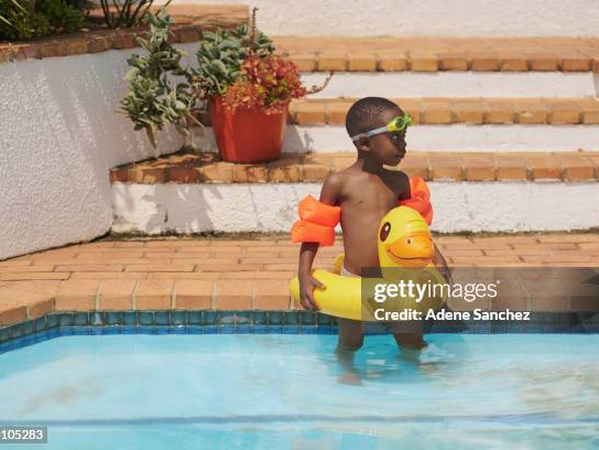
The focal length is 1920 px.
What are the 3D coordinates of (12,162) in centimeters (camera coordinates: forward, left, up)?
(1316, 196, 43)

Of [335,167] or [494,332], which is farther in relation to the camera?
[335,167]

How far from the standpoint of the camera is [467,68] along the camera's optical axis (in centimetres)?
1597

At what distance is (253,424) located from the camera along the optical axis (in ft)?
32.8

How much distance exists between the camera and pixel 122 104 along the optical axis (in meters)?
13.9

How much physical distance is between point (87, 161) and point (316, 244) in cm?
407

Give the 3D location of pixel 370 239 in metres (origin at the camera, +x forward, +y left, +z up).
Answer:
(10.32, -0.38, -0.08)

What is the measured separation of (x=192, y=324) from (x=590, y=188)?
12.1 ft

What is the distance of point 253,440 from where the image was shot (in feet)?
32.0

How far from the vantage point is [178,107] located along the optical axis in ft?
45.2

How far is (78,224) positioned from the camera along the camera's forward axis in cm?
1392

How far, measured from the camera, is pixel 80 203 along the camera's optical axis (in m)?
13.9

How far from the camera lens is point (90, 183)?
45.9 feet

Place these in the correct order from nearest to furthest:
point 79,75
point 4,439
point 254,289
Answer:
point 4,439
point 254,289
point 79,75

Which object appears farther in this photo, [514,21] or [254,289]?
[514,21]

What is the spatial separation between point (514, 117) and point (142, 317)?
14.7 ft

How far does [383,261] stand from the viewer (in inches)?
399

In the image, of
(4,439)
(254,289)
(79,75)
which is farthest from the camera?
(79,75)

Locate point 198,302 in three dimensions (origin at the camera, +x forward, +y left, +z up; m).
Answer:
(11.57, 0.61, -0.47)

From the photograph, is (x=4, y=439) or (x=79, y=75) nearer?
(x=4, y=439)

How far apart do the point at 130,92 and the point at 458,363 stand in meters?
3.77

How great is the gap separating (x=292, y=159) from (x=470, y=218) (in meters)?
1.51

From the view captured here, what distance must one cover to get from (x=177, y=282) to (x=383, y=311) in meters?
2.12
